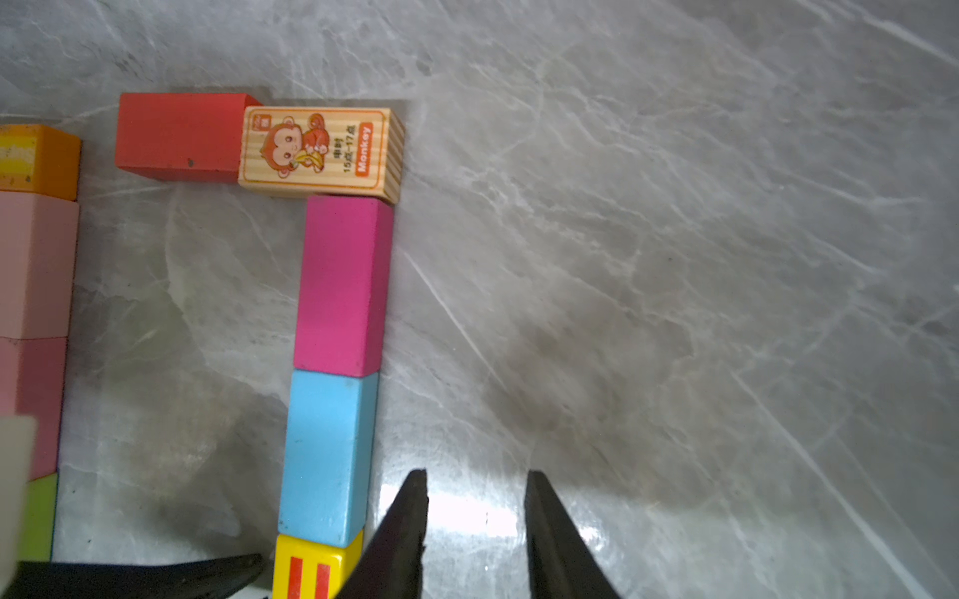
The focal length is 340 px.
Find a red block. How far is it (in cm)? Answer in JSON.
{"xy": [178, 132], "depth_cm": 13.6}
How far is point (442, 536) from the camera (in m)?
0.130
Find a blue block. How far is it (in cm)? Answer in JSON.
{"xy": [331, 419], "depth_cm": 12.3}
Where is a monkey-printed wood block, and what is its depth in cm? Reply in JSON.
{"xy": [311, 150], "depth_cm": 12.6}
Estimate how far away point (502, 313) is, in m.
0.128
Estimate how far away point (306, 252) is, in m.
0.126
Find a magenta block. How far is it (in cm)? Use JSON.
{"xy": [341, 315], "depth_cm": 12.2}
